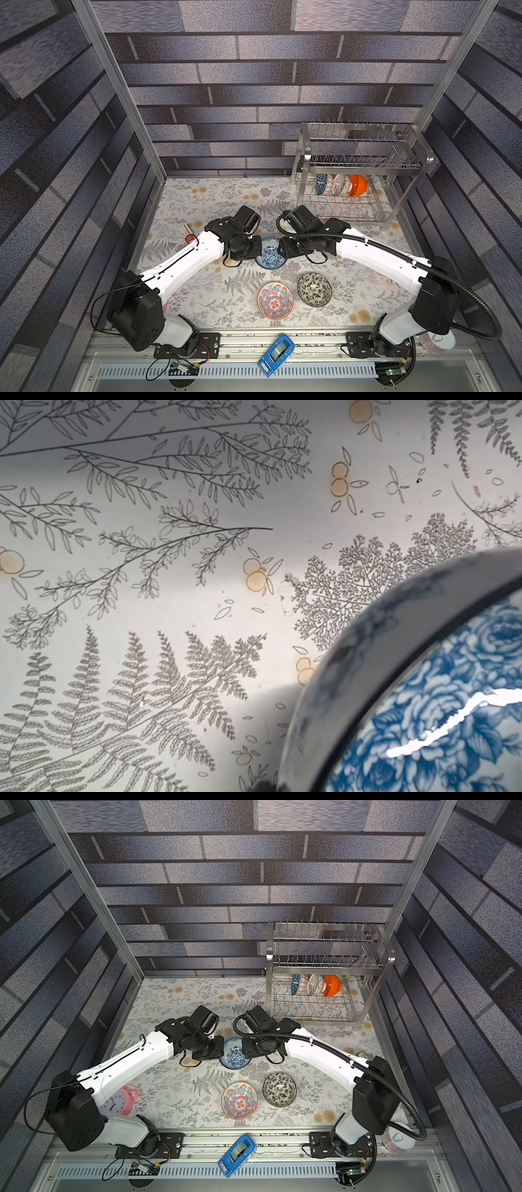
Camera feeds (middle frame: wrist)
how far away is the bowl at (x=491, y=738) from the camera in this shot
[m]
around 0.130 meters
Looking at this photo, is the surface at (x=222, y=511) or the surface at (x=468, y=737) farther from where the picture was taken?
the surface at (x=222, y=511)
I wonder if the surface at (x=306, y=634) is further away from the camera than the surface at (x=100, y=428). Reply YES or NO.
YES
